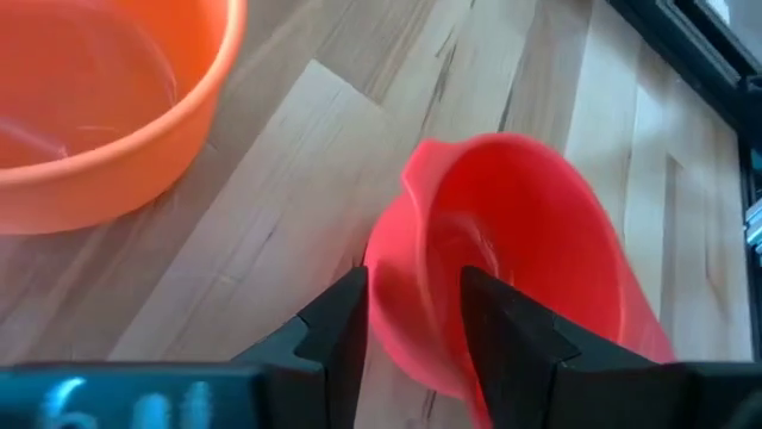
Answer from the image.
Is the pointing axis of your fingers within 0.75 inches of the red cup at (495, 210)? No.
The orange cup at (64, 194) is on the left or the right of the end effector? left
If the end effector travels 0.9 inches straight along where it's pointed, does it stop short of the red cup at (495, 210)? Yes.
